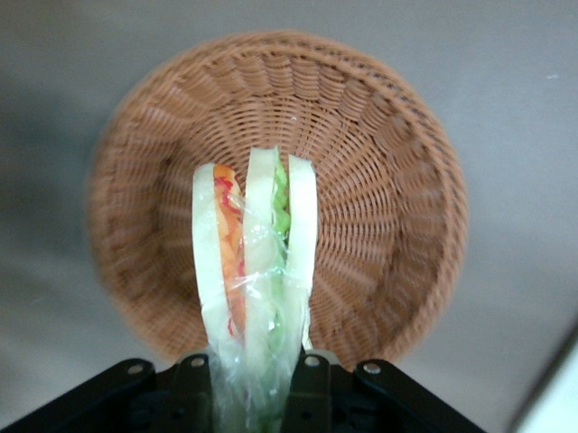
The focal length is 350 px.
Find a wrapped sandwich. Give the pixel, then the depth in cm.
x=256, y=271, 13 centimetres
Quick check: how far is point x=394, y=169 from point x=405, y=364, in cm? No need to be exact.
Best guess: 20 centimetres.
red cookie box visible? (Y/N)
N.
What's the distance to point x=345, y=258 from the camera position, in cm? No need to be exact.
The depth is 31 centimetres.
